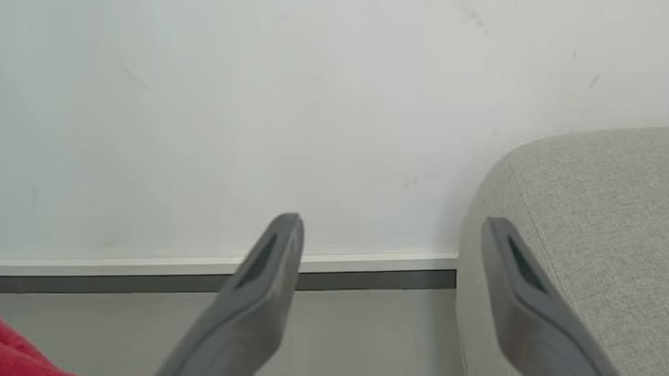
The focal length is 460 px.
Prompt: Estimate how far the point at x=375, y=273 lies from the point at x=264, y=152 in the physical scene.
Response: 25.8 cm

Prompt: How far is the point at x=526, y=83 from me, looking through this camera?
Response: 54.7 cm

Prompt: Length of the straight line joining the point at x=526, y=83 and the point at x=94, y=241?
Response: 68.7 cm

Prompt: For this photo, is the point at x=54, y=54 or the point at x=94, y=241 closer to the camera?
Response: the point at x=54, y=54

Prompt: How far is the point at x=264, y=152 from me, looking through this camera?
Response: 64.8 cm

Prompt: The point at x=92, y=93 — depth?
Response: 63.4 cm

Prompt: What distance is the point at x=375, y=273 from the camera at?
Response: 72.9 cm

